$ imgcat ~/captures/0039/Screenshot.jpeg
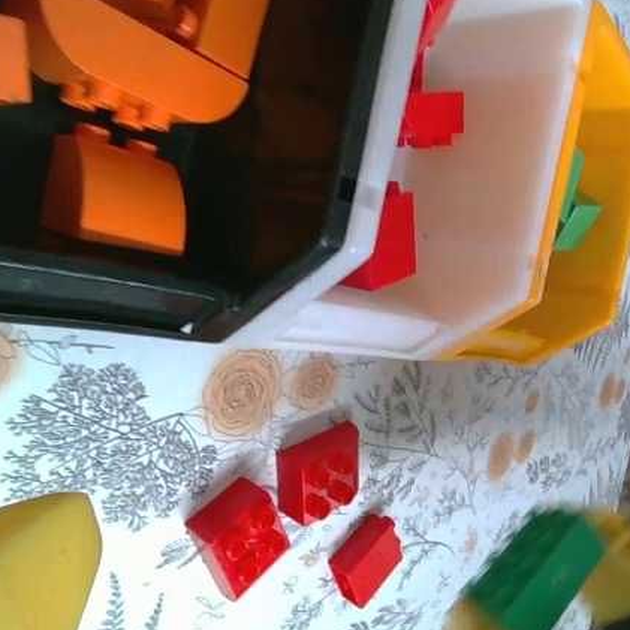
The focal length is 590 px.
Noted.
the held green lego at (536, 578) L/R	right
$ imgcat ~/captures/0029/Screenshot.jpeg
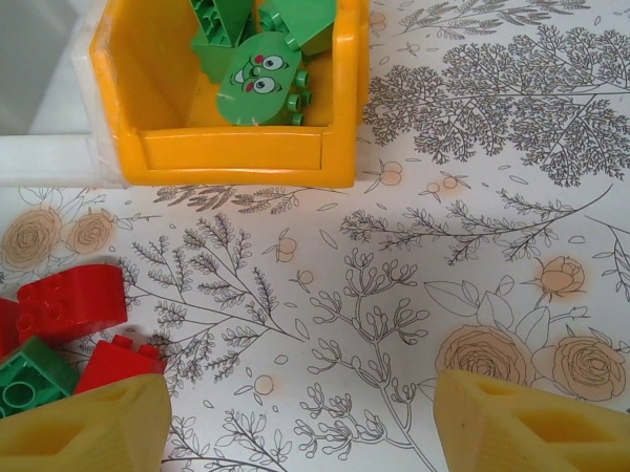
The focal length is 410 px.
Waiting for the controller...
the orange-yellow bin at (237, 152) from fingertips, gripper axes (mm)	left 29, then up 25, then forward 125
